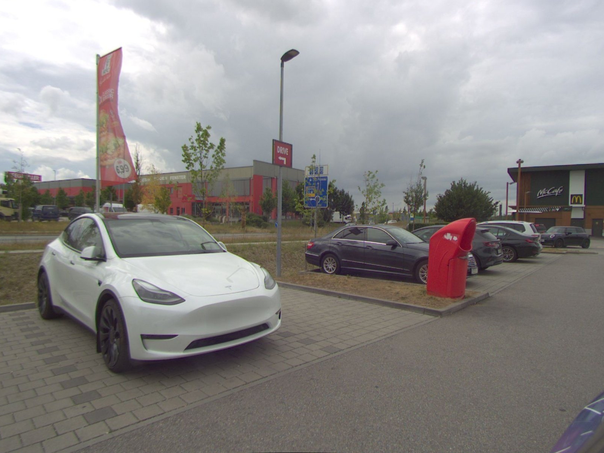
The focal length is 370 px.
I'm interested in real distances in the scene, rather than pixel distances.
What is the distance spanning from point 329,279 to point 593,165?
5490cm

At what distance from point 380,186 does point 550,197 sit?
4245cm

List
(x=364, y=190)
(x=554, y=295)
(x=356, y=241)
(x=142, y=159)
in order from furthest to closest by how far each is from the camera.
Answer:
(x=364, y=190)
(x=142, y=159)
(x=356, y=241)
(x=554, y=295)

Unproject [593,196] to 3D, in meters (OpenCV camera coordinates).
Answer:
(38.67, -3.81, 50.40)

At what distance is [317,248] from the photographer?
1116 centimetres

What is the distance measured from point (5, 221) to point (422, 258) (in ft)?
142

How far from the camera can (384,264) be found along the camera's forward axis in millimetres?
9739

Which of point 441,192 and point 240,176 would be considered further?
point 240,176

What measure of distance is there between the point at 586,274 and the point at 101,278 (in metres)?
12.6

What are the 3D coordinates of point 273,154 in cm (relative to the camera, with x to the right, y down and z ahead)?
(-78, -185, 1005)

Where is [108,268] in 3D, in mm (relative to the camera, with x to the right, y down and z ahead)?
(-2100, 436, 4037)

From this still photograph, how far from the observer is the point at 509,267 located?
42.3 ft

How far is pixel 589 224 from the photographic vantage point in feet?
166

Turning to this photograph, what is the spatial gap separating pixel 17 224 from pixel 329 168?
27.6 meters

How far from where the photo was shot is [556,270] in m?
12.2

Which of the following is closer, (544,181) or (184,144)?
(184,144)

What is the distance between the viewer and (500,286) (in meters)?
8.98

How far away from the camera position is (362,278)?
31.4 ft

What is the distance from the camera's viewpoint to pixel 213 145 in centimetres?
1321

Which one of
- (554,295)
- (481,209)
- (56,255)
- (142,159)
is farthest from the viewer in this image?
(481,209)

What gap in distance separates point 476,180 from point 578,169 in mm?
18530

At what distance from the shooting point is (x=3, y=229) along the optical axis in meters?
30.9

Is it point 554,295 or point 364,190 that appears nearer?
point 554,295
